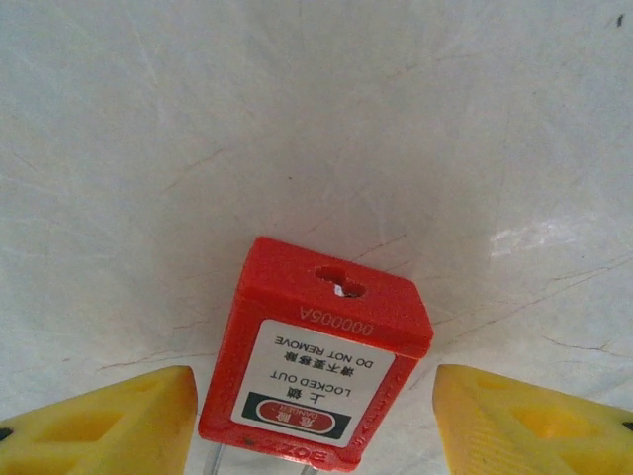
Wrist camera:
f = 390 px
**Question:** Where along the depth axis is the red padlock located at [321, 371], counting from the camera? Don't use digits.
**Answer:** Eight centimetres

